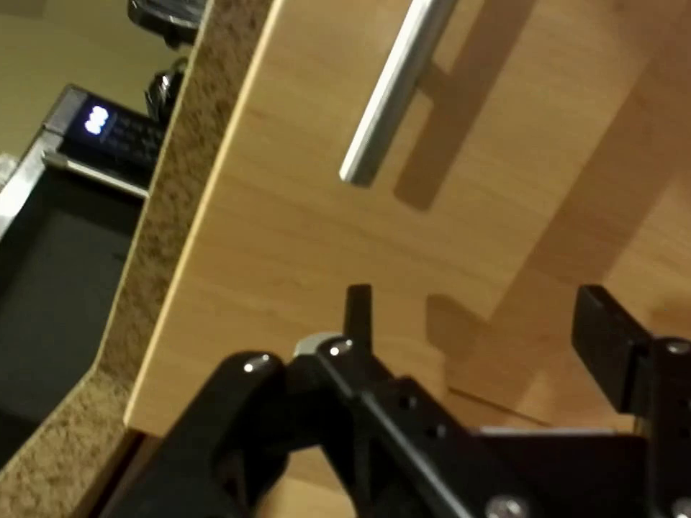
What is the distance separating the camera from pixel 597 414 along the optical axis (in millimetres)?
375

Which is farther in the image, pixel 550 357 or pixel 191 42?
pixel 191 42

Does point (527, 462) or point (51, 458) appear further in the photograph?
point (51, 458)

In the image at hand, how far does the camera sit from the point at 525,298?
0.342 m

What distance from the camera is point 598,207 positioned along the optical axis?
318 millimetres

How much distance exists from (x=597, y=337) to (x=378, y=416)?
8.6 centimetres

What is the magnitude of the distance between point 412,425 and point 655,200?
297mm

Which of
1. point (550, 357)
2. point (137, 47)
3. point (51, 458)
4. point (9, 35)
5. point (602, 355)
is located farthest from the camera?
point (137, 47)

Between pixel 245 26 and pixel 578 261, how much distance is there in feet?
0.786

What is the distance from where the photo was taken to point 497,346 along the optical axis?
0.356m

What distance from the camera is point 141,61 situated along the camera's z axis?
4240 mm

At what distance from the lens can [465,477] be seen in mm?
74

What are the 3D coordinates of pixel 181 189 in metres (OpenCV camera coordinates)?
(-0.087, -0.037, 0.288)

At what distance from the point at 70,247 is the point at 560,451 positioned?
2.499ft

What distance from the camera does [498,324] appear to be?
34.9 cm

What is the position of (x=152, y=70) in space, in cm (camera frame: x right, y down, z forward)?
(-149.6, -147.1, 423.9)

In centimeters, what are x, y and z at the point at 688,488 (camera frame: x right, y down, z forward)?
(4.8, 3.2, 7.0)

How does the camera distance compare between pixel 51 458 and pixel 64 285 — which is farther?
pixel 64 285

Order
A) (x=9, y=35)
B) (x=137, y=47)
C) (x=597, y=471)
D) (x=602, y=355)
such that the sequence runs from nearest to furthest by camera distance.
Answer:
(x=597, y=471), (x=602, y=355), (x=9, y=35), (x=137, y=47)

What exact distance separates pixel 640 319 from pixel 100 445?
1.105ft

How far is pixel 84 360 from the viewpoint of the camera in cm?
72.3

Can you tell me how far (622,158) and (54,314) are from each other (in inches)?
27.51

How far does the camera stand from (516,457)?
0.088 m
